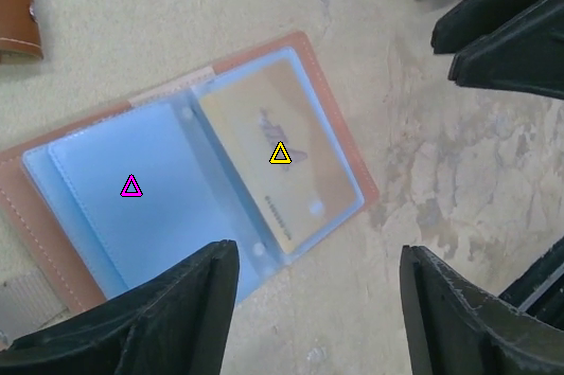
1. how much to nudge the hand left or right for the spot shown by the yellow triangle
left: 2.3 cm
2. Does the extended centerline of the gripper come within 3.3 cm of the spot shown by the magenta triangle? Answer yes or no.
no
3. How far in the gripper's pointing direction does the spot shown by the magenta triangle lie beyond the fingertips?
3.9 cm
